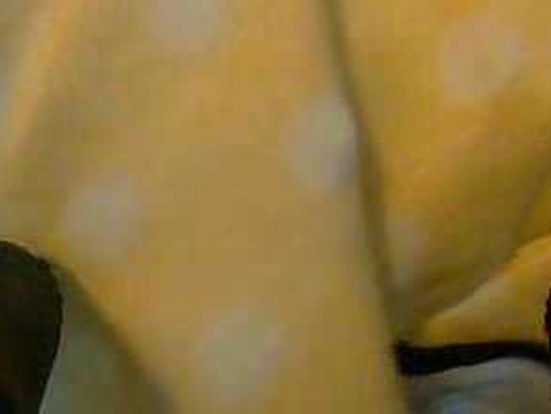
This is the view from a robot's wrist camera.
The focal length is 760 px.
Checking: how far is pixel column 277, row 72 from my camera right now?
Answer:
The camera is 0.098 meters from pixel column 277, row 72.
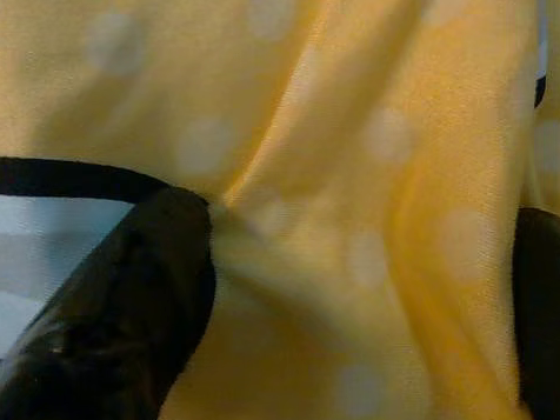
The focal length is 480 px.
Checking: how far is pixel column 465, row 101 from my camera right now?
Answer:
The camera is 0.085 meters from pixel column 465, row 101.
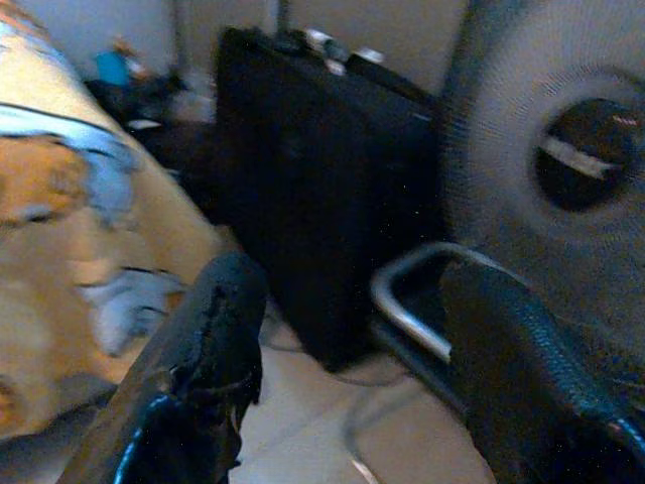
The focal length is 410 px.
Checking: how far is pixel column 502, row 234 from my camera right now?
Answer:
The camera is 0.489 meters from pixel column 502, row 234.
